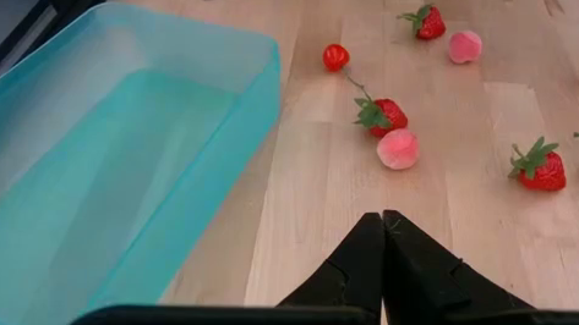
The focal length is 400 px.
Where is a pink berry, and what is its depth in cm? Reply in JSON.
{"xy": [397, 146], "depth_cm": 30.8}
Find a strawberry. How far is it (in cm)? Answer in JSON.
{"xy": [539, 169], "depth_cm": 29.2}
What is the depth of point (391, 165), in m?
0.315
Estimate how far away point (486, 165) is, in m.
0.325
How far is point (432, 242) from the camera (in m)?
0.082
